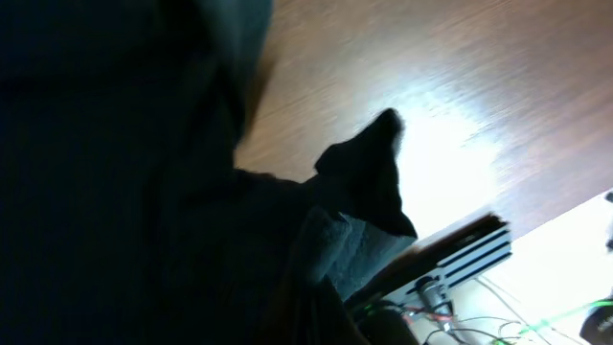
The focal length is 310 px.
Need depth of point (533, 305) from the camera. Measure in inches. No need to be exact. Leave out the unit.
70
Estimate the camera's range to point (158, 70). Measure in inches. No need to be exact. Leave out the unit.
9
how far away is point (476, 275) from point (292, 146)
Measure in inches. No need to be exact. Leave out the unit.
12
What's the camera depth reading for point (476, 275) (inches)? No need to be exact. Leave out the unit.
16
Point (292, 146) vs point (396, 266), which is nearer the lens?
point (292, 146)
